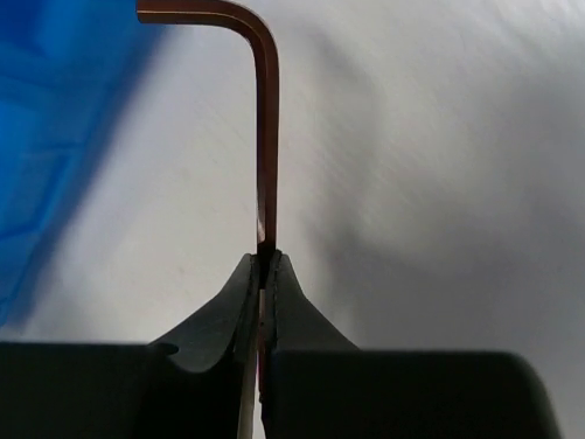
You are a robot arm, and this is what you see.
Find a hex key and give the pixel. <264, 124>
